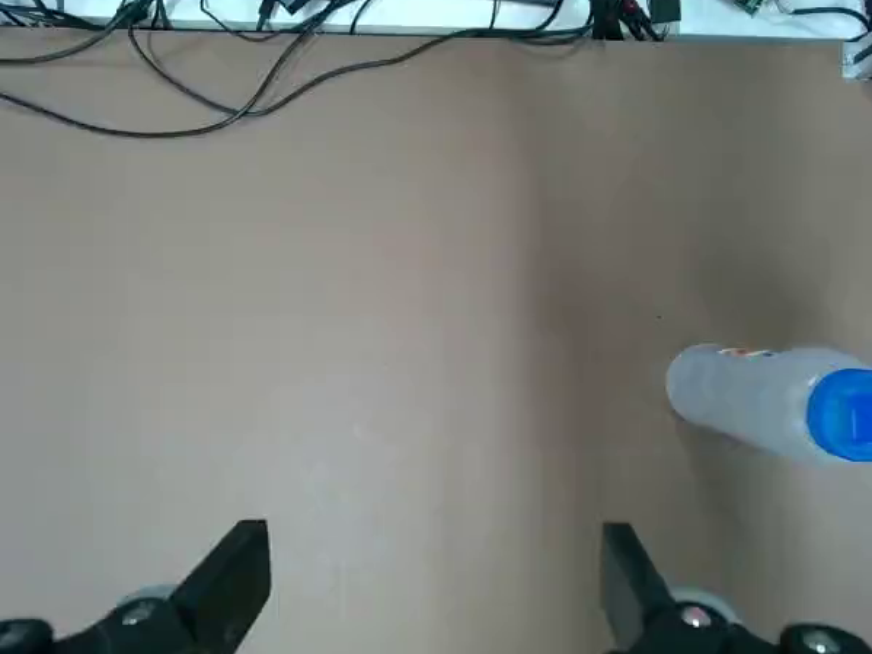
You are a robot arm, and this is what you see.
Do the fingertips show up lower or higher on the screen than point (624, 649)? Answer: Higher.
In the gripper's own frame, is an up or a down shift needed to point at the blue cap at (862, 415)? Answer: Down.
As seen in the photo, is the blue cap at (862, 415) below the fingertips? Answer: No.
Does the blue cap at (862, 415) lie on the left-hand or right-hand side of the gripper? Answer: Right.
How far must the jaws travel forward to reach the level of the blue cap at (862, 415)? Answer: Approx. 223 millimeters.
